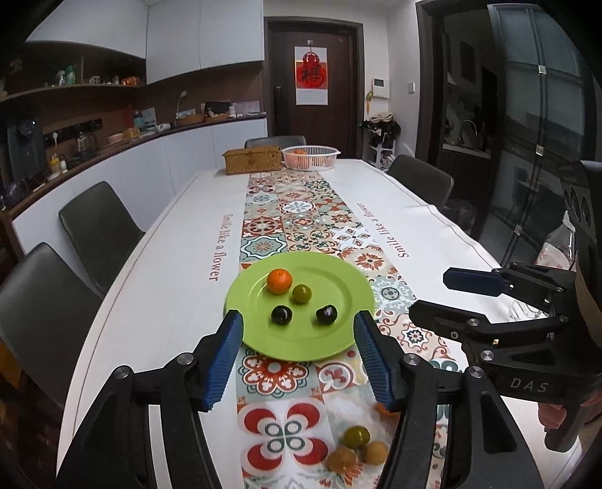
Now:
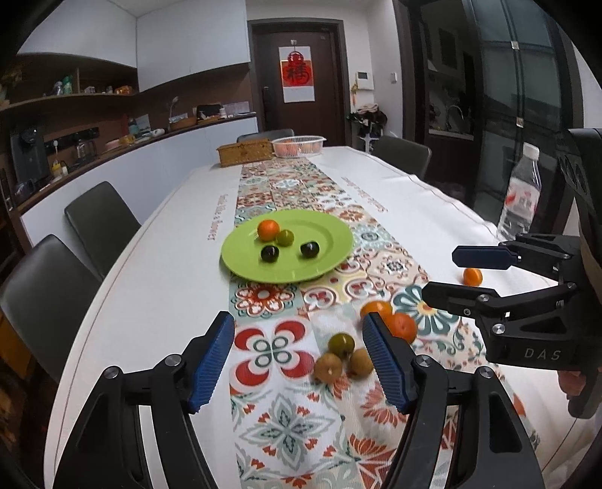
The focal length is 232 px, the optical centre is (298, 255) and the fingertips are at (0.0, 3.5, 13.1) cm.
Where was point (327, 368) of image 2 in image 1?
[342, 464]
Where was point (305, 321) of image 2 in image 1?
[320, 405]
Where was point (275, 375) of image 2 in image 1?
[288, 461]
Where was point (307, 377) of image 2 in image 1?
[320, 464]
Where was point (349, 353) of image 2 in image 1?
[363, 446]
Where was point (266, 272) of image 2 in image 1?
[277, 340]
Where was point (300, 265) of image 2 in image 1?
[315, 334]
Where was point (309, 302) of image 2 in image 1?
[324, 382]
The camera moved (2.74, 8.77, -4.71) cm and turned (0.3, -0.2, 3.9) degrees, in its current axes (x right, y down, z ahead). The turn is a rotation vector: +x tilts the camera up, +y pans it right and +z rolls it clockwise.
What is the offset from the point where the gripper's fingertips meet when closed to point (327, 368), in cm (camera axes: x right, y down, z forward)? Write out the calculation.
Same point in image 1: (342, 464)
Lens distortion: too large to triangulate
Depth by eye ≈ 18.9 cm
Right of the camera ≈ 2.6 cm
Down from the camera ≈ 10.1 cm
Offset = (right, down, depth) − fingertips = (2.6, 10.1, 18.9) − (0.0, 3.5, 13.1) = (2.6, 6.6, 5.8) cm
Between the fingers? no
